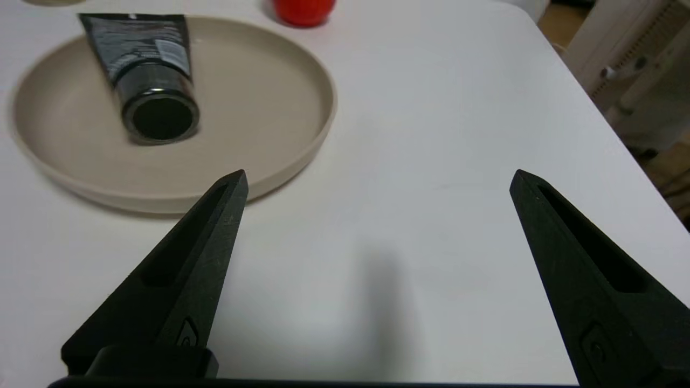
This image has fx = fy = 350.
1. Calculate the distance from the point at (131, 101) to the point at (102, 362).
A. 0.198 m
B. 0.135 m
A. 0.198 m
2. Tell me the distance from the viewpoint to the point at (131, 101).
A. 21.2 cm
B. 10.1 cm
A. 21.2 cm
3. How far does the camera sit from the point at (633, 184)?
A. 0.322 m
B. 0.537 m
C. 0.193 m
A. 0.322 m
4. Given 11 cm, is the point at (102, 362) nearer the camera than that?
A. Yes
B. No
A. Yes
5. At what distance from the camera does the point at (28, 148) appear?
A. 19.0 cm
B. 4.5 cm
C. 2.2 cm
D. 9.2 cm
A. 19.0 cm
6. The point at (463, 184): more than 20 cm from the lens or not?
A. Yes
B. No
A. Yes
